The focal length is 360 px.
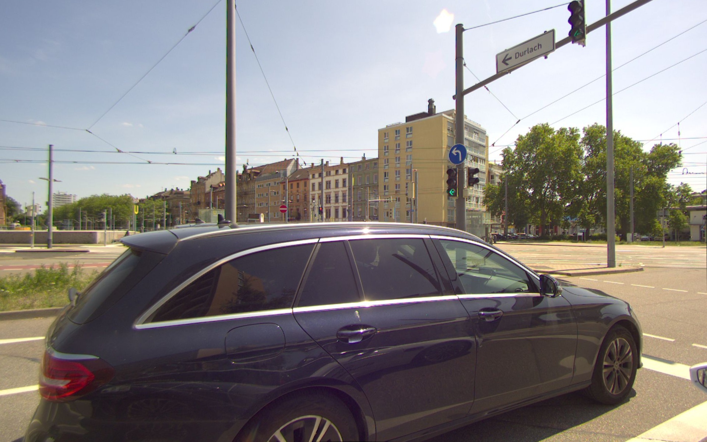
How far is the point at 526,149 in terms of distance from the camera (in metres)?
68.5

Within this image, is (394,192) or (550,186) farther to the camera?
(394,192)

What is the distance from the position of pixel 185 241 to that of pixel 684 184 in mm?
85567

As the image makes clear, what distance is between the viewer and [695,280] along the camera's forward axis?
10.8 meters

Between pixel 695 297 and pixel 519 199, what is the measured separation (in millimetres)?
61352

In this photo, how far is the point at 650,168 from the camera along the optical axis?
64.9 metres

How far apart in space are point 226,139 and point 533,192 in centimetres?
6174

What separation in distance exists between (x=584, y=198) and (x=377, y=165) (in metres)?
39.9

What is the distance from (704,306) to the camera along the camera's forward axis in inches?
281

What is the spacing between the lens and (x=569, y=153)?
191 ft

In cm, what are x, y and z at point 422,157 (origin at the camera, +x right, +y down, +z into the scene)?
(1297, -1237, 7037)

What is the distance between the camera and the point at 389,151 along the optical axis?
76.2 metres

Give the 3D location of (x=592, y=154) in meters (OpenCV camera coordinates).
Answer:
(42.26, -11.83, 64.78)

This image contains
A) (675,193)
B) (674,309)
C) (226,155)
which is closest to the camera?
(674,309)

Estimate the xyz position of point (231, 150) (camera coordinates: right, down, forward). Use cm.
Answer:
(-308, -172, 895)

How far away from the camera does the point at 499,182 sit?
2744 inches

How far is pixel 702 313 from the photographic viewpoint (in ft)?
21.3

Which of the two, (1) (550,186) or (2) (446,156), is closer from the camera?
(2) (446,156)

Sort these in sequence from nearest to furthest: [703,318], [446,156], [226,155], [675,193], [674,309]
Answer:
[703,318] < [674,309] < [226,155] < [446,156] < [675,193]

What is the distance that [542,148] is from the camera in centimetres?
5916

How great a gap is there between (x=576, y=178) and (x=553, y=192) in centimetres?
569

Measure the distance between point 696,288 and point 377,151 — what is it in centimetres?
7108

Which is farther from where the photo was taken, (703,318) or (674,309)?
(674,309)
